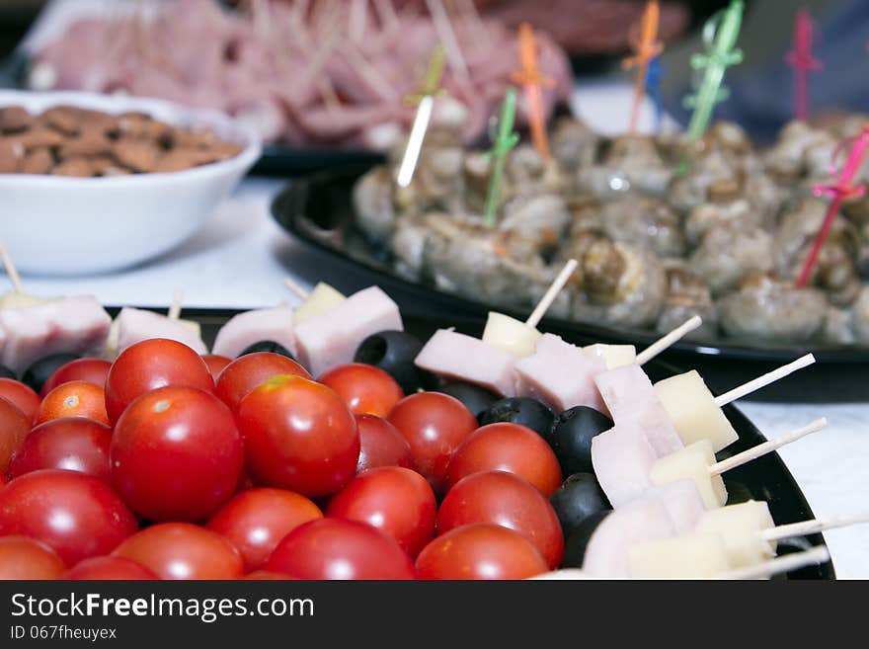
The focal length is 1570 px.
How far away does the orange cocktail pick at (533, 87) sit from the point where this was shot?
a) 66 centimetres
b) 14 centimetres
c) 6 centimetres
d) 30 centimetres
a) 66 centimetres
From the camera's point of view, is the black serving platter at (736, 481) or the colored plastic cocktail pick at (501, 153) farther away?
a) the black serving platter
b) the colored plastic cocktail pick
b) the colored plastic cocktail pick
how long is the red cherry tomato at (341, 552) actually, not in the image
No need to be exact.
3 centimetres
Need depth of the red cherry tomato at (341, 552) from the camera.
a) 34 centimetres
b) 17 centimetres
a) 34 centimetres
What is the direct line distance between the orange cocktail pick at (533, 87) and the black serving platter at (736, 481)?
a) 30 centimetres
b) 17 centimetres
a) 30 centimetres
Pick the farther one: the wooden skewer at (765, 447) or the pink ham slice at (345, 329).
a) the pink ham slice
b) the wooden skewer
a) the pink ham slice
